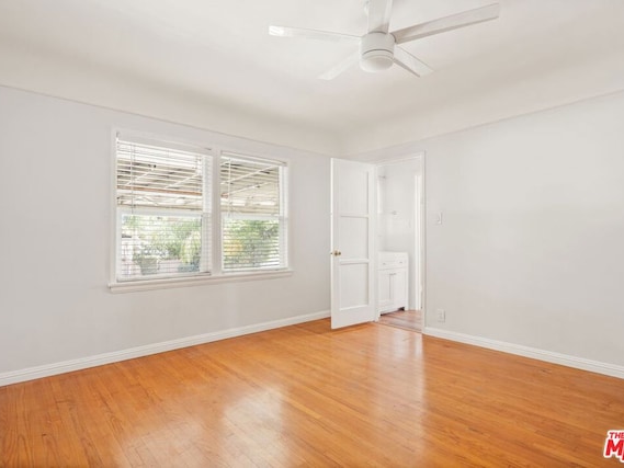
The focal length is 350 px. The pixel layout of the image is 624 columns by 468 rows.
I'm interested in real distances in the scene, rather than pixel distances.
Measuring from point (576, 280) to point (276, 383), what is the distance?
2.70 m

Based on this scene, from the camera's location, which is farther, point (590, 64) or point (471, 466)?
point (590, 64)

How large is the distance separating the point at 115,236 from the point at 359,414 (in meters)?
2.59

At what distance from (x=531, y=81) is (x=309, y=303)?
3.50 meters

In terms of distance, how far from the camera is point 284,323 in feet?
14.7

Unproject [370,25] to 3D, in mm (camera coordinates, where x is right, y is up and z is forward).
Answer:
(351, 1266, 2126)

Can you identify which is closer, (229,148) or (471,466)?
(471,466)

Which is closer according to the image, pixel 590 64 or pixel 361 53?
pixel 361 53

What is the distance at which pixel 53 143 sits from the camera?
2883mm

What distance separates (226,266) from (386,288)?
8.29 ft

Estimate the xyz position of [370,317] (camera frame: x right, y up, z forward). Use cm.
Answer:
(78, -112, 471)

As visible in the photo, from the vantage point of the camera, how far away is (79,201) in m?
3.00

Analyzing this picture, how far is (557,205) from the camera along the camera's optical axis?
3.18m

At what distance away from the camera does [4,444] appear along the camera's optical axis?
1.90 m

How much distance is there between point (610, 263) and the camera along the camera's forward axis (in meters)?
2.91

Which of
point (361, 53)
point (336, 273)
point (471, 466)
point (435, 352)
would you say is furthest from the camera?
point (336, 273)

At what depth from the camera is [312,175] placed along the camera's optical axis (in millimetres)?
4829

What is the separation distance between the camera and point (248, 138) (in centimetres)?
415

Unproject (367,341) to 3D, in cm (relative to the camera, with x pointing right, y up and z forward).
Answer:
(61, -118, 385)

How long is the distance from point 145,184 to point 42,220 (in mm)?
895

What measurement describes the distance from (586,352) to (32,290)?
15.2ft

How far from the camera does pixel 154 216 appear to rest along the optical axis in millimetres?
3445

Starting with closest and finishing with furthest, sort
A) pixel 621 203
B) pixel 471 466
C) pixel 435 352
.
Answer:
1. pixel 471 466
2. pixel 621 203
3. pixel 435 352
